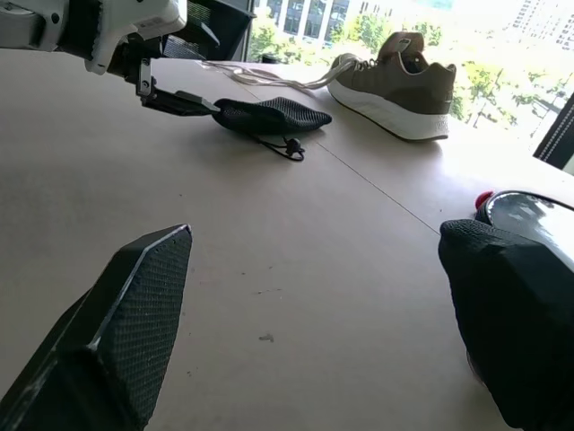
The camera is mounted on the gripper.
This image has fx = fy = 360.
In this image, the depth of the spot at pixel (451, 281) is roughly nine centimetres.
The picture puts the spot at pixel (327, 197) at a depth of thirty-five centimetres.
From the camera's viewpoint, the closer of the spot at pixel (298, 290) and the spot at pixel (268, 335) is the spot at pixel (268, 335).
